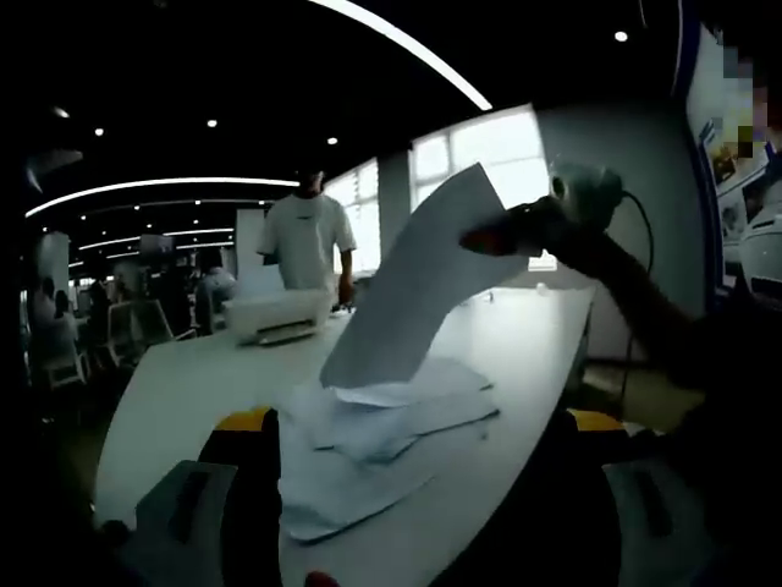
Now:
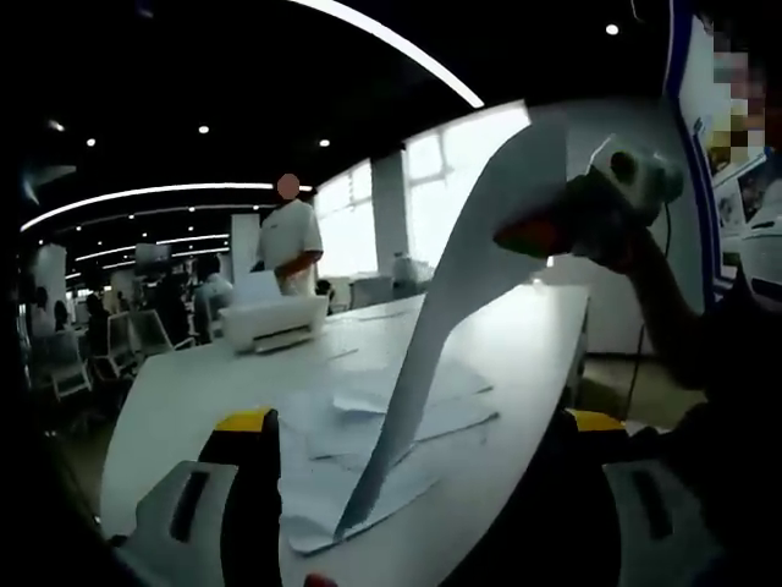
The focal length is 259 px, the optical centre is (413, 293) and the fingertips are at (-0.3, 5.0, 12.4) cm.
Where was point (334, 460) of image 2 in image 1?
[336, 450]
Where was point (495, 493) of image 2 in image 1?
[494, 487]
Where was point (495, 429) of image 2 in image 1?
[495, 426]
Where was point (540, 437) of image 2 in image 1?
[540, 434]
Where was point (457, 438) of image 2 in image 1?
[458, 433]
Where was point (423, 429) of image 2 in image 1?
[424, 423]
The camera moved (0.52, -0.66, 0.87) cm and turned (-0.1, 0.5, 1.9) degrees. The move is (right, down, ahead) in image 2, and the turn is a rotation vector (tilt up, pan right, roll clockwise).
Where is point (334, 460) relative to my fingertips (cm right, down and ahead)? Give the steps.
Same point in image 1: (336, 450)
Lens distortion: too large to triangulate
Depth by eye: about 26.8 cm
Right of the camera: about -10.2 cm
Down from the camera: about 21.3 cm
Offset = (right, down, depth) - fingertips = (-10.2, 21.3, 26.8) - (-0.3, 5.0, 12.4) = (-9.9, 16.3, 14.4) cm
If I closed now, would that point be between the fingertips? no
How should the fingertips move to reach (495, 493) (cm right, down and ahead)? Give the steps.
Same point in image 1: (494, 487)
Lens distortion: too large to triangulate
Depth by eye: about 19.7 cm
Right of the camera: about 8.4 cm
Down from the camera: about 20.6 cm
Offset = (right, down, depth) - fingertips = (8.4, 20.6, 19.7) - (-0.3, 5.0, 12.4) = (8.7, 15.6, 7.3) cm
If I closed now, would that point be between the fingertips? no
